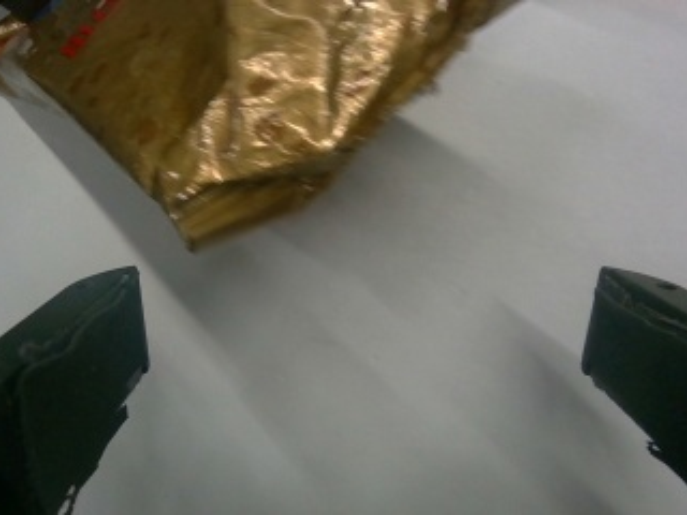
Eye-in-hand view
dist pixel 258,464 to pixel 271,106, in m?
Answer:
Best guess: 0.079 m.
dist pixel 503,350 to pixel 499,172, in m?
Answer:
Best guess: 0.052 m.
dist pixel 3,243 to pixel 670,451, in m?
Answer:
Best guess: 0.172 m.
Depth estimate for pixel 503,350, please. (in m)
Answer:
Close to 0.114 m.
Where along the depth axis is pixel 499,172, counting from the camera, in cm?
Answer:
About 13.5 cm.
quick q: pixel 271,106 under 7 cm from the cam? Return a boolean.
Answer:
false
